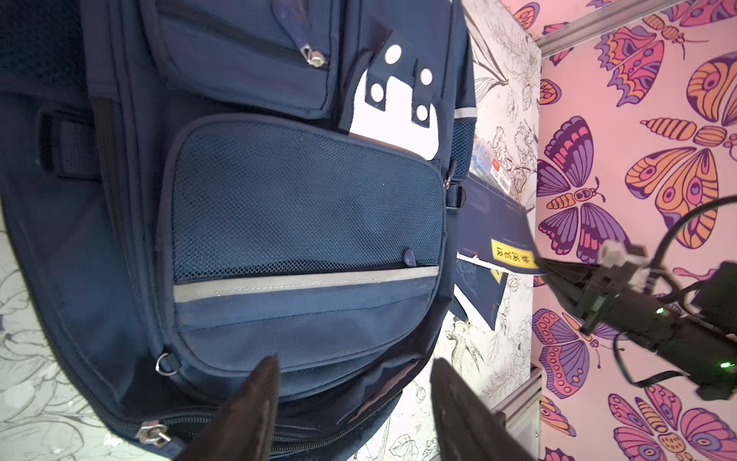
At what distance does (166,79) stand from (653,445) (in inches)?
34.64

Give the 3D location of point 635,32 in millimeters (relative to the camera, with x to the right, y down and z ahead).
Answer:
(562, -358, 515)

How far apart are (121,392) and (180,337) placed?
0.110ft

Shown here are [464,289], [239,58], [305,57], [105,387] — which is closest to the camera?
[105,387]

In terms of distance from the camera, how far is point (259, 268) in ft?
0.54

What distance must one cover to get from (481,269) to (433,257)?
0.19 metres

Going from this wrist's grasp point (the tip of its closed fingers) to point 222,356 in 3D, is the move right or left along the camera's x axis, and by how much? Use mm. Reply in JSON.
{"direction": "left", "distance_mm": 78}

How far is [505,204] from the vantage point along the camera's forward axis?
0.46m

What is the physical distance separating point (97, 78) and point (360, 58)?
163 millimetres

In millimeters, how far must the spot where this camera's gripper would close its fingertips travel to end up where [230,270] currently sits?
101

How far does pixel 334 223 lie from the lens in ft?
0.64

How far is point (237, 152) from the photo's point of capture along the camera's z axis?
0.16m

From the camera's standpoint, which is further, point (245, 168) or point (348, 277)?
point (348, 277)

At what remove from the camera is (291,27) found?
0.582 feet

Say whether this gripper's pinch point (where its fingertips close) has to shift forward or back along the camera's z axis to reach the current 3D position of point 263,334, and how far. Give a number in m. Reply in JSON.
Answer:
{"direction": "forward", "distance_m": 0.072}

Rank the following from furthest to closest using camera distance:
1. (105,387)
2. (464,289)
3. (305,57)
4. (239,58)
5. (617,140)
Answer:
1. (617,140)
2. (464,289)
3. (305,57)
4. (239,58)
5. (105,387)

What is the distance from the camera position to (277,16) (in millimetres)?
172

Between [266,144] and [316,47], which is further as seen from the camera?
[316,47]

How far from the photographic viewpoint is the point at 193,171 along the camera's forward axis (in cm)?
14.5

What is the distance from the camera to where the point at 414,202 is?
24.4 cm

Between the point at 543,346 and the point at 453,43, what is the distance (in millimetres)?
678

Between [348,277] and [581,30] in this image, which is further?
[581,30]

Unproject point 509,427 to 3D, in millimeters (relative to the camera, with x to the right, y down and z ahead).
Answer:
(319, 385, 526)

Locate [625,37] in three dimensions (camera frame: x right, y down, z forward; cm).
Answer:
(55.4, -35.6, 52.6)

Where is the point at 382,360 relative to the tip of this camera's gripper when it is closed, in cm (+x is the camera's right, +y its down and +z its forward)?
(2.7, 6.4, 14.0)

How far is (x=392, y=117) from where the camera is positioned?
24.0 centimetres

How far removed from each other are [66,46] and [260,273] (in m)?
0.14
